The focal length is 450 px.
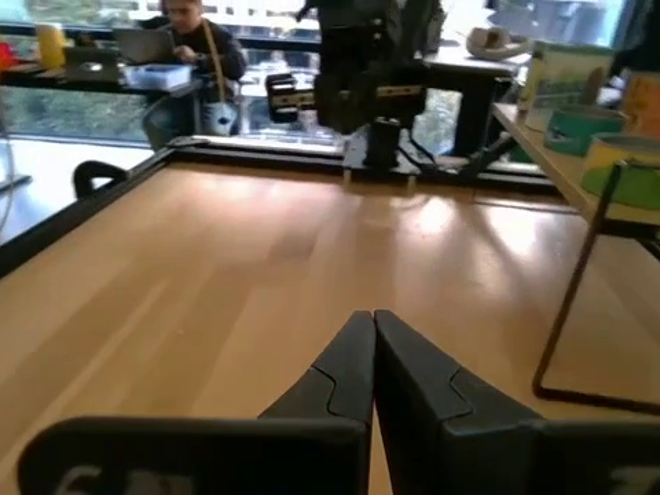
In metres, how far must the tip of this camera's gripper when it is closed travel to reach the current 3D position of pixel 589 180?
0.27

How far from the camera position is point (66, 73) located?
2.03m

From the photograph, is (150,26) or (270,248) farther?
(150,26)

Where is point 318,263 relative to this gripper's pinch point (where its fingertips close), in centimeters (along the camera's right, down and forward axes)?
(-2.3, -0.2, 38.9)

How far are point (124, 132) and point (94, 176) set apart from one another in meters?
3.21

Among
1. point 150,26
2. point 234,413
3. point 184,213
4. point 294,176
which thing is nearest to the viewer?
point 234,413

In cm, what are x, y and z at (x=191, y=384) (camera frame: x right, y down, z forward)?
(-10.2, 10.1, 32.5)

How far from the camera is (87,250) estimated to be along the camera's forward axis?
491 mm

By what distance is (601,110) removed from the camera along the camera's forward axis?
422 mm

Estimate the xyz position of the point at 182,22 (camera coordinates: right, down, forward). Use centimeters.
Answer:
(-85.6, -130.1, 256.6)

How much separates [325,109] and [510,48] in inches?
39.28

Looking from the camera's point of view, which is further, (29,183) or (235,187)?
(29,183)

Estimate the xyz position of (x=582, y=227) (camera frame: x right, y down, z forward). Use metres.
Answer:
(0.365, -0.029, 0.643)

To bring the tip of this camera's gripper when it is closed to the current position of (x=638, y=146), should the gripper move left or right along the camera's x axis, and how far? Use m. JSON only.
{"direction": "right", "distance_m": 0.212}

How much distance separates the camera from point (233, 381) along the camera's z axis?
331 millimetres

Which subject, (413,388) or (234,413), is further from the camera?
(234,413)

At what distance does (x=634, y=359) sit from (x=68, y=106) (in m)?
4.06

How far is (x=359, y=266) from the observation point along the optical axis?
501 millimetres

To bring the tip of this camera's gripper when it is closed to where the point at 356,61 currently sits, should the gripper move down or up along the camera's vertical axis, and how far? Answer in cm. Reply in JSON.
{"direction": "up", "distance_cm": 23.1}

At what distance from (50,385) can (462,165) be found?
0.69m

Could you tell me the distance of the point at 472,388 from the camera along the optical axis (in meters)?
0.07

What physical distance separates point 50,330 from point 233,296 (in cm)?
15.6

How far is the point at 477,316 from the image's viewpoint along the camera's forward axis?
427 millimetres

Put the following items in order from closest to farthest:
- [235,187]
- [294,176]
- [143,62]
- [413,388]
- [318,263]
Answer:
[413,388], [318,263], [235,187], [294,176], [143,62]

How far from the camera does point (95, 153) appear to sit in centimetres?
353.3

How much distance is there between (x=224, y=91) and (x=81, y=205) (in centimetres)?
243.1

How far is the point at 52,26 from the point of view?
210.9cm
